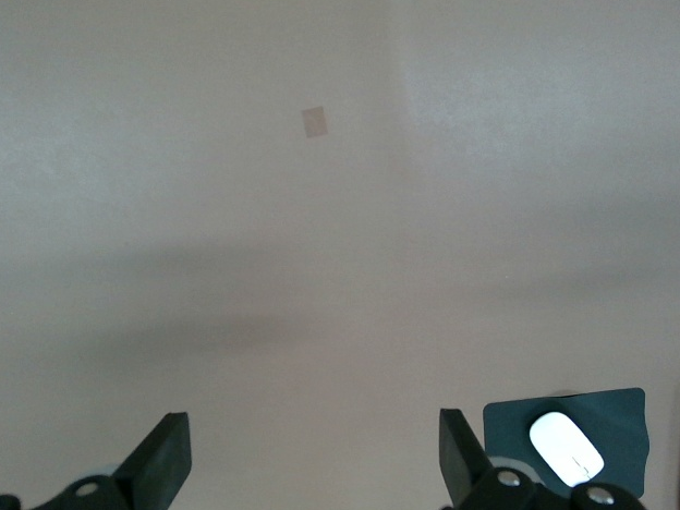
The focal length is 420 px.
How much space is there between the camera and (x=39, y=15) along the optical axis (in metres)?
0.43

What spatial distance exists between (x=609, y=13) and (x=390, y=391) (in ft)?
1.58

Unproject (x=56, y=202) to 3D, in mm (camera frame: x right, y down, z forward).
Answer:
(-314, -58, 466)

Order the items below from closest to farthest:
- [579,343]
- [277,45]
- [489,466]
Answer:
[489,466] < [277,45] < [579,343]

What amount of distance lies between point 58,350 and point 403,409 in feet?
1.38

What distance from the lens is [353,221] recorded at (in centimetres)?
47.6

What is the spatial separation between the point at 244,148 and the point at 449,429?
15.51 inches

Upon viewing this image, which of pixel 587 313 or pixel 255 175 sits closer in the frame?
pixel 255 175

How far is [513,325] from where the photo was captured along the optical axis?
50.1 cm

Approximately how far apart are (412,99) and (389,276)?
19.5cm

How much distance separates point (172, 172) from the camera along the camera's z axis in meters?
0.46

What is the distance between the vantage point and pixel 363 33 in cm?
43.9

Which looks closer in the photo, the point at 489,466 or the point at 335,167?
the point at 489,466

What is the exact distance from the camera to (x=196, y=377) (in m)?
0.51

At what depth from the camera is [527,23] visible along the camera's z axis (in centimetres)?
44.0

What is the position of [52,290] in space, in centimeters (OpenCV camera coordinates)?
(-33.0, 4.1, 48.3)

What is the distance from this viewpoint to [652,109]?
1.503 feet

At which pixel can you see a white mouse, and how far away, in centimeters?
(566,446), 50.9 centimeters
